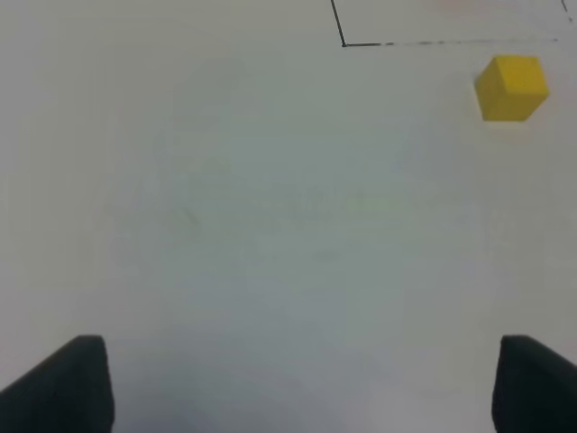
1. Side offset from my fingertips to the yellow block in centimeters?
right by 17.7cm
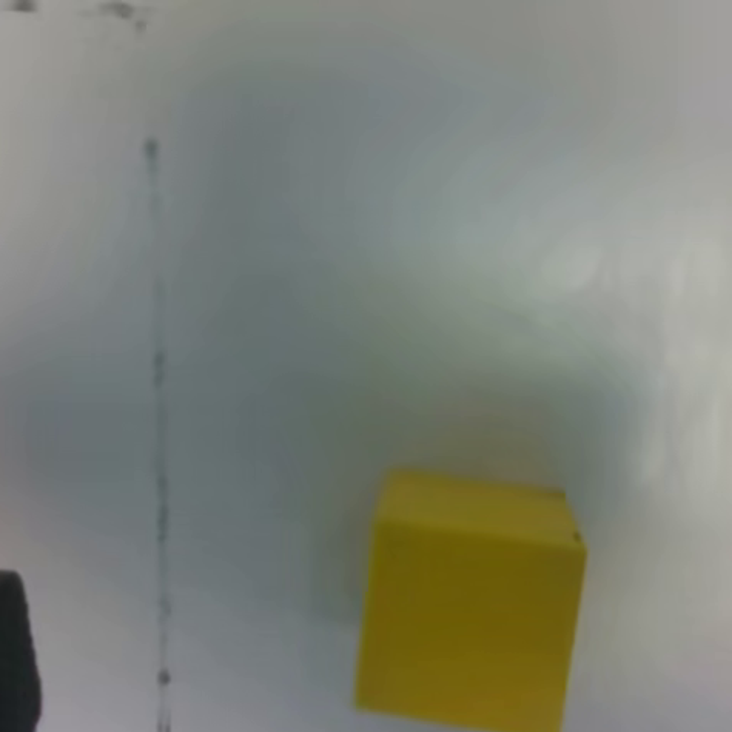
2. Side offset from my fingertips to the yellow cube in centimeters?
right by 1.6cm
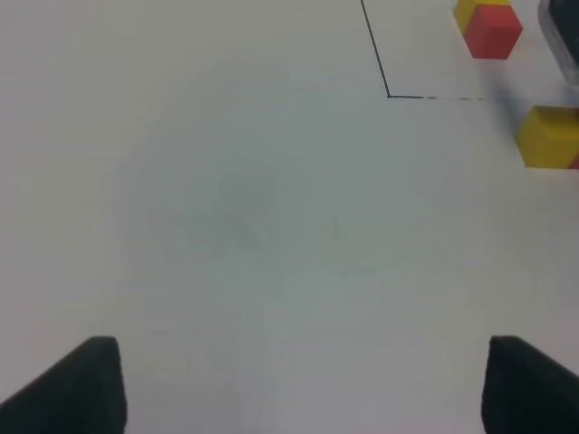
3. Side offset from my fingertips to the yellow cube in centimeters?
right by 21.8cm
